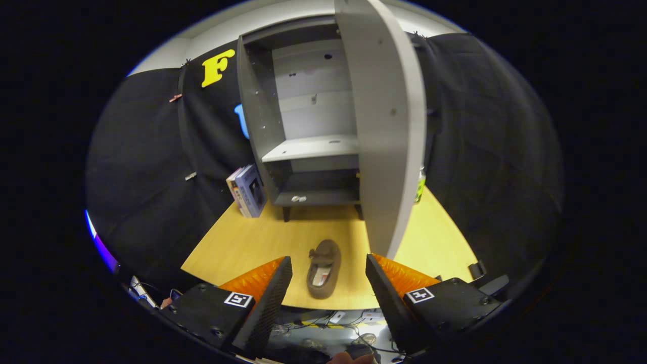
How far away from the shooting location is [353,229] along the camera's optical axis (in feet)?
2.019

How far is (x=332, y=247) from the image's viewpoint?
0.492 m

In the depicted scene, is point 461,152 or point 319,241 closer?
point 319,241

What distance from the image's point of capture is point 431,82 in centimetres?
73.7

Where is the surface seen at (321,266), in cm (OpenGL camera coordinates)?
(-1.8, -25.9, -43.5)

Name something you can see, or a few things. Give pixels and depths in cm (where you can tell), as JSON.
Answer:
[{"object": "table", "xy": [238, 243], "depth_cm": 59.6}, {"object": "brown shoe", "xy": [324, 267], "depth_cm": 43.5}, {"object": "cabinet door", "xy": [387, 127]}]

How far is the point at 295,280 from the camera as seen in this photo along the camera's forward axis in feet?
1.430

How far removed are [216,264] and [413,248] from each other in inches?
29.48

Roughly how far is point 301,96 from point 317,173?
442 mm

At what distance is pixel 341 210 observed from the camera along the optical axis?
72.4cm

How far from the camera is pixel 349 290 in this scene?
389 mm

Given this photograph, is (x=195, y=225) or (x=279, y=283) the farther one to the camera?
(x=195, y=225)

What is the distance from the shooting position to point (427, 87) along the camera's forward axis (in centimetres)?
77.2

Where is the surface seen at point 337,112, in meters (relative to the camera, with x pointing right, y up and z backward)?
(0.043, 0.395, -0.683)

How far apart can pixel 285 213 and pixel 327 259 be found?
13.08 inches

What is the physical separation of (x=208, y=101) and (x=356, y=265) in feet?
4.156

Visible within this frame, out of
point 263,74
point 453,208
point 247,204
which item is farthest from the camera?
point 453,208

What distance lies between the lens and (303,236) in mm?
611
